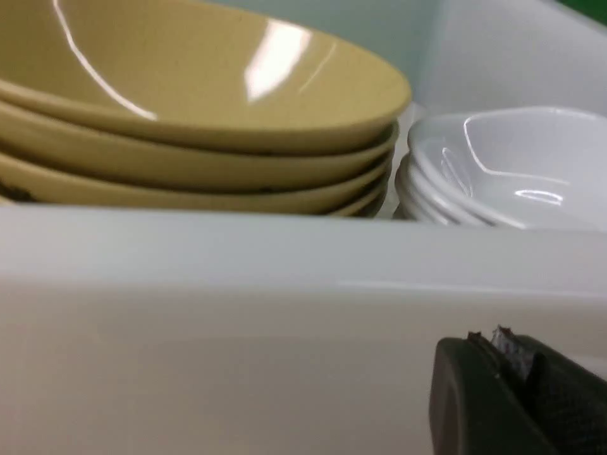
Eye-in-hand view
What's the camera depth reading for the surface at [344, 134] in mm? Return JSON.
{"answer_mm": 218}
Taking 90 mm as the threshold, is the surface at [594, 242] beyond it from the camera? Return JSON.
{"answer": true}
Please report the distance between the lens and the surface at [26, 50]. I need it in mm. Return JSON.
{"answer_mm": 304}
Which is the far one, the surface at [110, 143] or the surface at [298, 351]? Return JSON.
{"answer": "surface at [110, 143]"}
